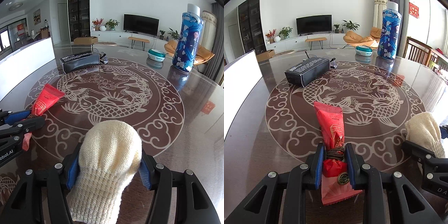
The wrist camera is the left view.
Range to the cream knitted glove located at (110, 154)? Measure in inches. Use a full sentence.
The camera sees the cream knitted glove located at (110, 154) at a depth of 3.1 inches.
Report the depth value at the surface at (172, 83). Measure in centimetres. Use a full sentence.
Relative to the camera, the surface at (172, 83) sits at a depth of 24.2 centimetres.
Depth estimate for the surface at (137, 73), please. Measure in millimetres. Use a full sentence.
Measured from the camera, the surface at (137, 73) is 257 millimetres away.
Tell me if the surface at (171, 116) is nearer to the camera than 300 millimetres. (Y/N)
Y
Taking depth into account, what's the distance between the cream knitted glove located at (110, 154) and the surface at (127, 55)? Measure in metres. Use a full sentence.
The Euclidean distance from the cream knitted glove located at (110, 154) to the surface at (127, 55) measures 0.385 metres.
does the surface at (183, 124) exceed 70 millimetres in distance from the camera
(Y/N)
Y
